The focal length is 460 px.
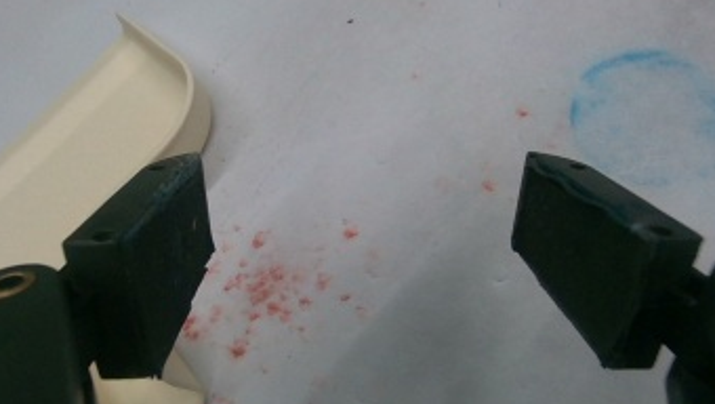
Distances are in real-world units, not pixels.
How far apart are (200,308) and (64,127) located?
126mm

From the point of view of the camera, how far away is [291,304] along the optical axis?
14.2 centimetres

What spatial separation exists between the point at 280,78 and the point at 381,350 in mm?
117

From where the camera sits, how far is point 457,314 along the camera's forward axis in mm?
128

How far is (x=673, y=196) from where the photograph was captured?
0.13 meters

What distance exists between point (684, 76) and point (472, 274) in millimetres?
90

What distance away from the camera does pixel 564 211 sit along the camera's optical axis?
0.09 m

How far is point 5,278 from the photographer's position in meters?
0.07

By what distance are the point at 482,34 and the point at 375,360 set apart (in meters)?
0.12

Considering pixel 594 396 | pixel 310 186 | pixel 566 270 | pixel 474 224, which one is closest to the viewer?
pixel 566 270

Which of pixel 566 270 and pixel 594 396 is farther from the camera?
pixel 594 396

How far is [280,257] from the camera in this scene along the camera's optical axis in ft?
0.49

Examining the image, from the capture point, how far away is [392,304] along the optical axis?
5.29 inches

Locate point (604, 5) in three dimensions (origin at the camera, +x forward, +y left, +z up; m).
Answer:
(0.163, -0.086, 0.068)

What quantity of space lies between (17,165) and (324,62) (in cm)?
15.2

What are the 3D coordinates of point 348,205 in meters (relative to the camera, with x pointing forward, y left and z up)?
(0.153, 0.003, -0.001)

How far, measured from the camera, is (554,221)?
0.09 m

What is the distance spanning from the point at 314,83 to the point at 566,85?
0.09 metres

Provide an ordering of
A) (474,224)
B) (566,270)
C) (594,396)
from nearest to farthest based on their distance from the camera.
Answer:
(566,270)
(594,396)
(474,224)

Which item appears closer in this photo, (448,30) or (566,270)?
(566,270)

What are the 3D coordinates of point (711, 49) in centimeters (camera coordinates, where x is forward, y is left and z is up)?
(14.5, -10.9, 4.7)

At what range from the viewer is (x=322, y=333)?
0.444 feet

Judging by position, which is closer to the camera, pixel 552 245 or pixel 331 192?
pixel 552 245
